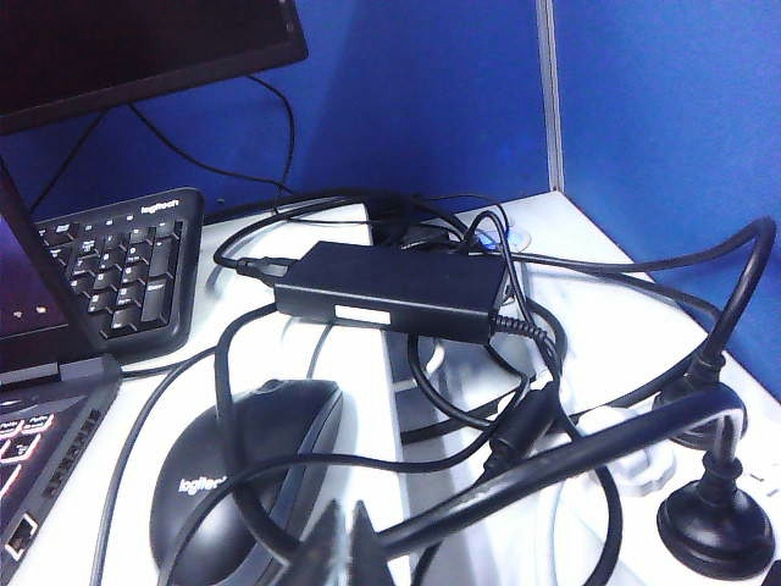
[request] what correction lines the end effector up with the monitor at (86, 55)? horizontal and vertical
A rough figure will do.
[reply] Left 196 mm, then up 24 mm.
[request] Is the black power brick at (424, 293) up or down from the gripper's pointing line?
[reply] Down.
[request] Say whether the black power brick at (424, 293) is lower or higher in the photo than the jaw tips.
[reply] Higher.
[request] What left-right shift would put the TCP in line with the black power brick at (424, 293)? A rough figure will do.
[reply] Right 20 mm.
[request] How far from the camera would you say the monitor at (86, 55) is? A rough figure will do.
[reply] 354 mm.
